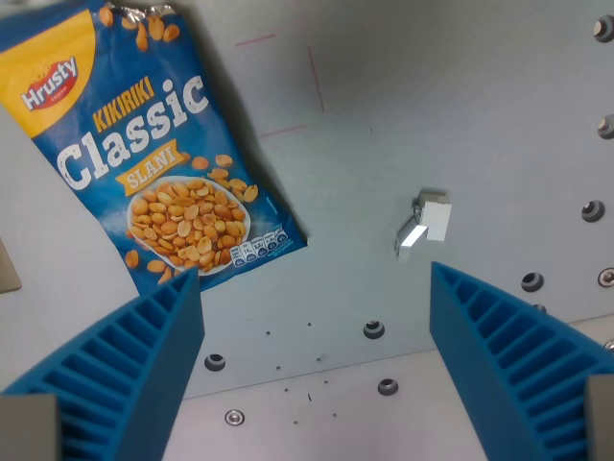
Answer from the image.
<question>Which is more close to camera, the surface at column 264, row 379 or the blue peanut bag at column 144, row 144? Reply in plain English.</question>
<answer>Of the surface at column 264, row 379 and the blue peanut bag at column 144, row 144, the camera is closer to the blue peanut bag at column 144, row 144.</answer>
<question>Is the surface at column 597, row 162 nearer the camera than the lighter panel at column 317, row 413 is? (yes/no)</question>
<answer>yes</answer>
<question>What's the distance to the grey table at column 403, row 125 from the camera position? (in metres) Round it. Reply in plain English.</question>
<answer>From where the picture was taken, the grey table at column 403, row 125 is about 0.42 m away.</answer>
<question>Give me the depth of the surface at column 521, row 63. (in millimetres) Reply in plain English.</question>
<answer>The estimated depth of the surface at column 521, row 63 from the camera is 409 mm.</answer>
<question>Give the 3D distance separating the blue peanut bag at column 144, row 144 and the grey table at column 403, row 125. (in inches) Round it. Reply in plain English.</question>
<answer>Measured point to point, the blue peanut bag at column 144, row 144 and the grey table at column 403, row 125 are 7 in apart.</answer>
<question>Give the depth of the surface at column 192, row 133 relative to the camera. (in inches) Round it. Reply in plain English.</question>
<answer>Seen from the camera, the surface at column 192, row 133 lies at a depth of 15 in.</answer>
